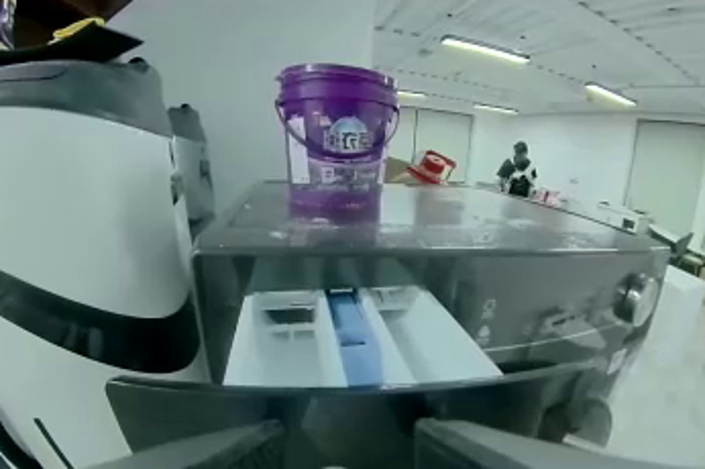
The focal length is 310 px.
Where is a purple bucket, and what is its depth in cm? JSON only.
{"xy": [339, 115], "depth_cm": 35.5}
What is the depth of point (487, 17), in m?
2.639
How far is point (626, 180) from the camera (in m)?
4.222
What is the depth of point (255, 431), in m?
0.090
